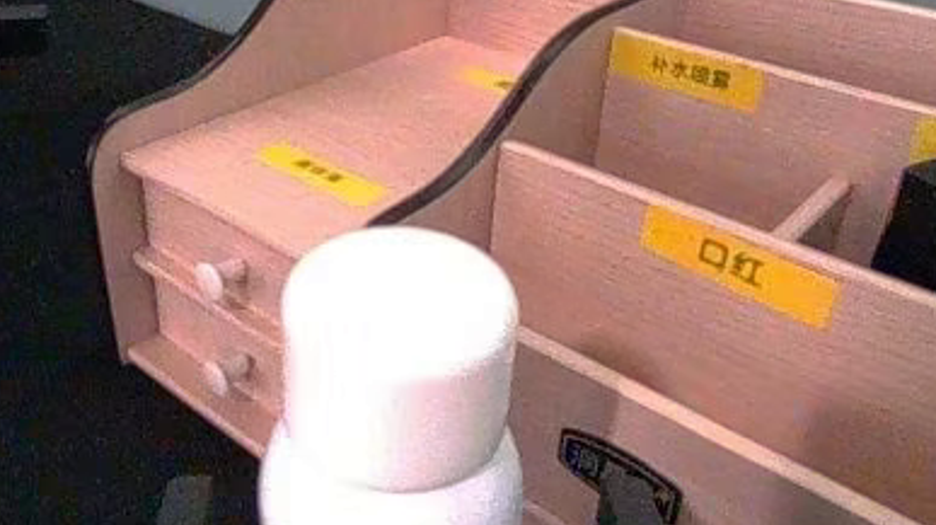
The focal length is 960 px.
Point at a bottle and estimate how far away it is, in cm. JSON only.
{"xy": [393, 482], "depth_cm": 14.0}
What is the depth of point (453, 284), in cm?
14.4
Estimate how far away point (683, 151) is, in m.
0.305
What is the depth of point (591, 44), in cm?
30.0
